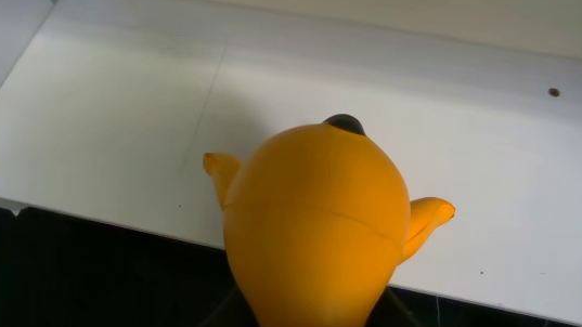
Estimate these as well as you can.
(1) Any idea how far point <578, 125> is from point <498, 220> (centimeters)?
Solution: Looks like 10.2 centimeters.
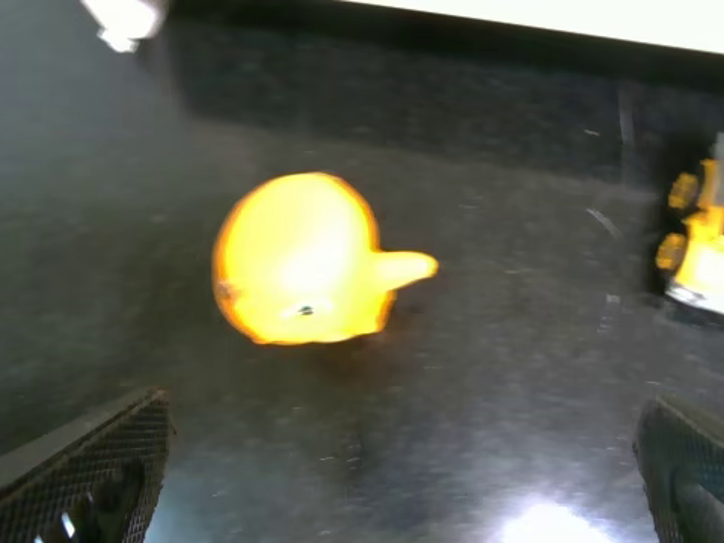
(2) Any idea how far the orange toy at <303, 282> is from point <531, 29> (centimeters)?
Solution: Looks like 31.2 centimeters.
